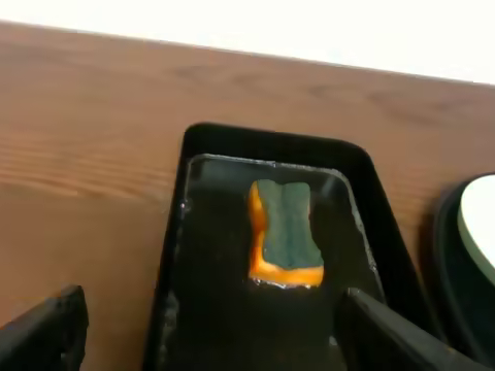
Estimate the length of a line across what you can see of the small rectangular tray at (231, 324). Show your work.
Actual span ~ 19.2 cm
Opposite edges: (164, 246), (406, 249)
Span in pixels = sqrt((406 - 164)**2 + (249 - 246)**2) = 242 px
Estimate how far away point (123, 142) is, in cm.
36.1
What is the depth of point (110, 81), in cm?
43.9
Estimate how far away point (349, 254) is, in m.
0.294
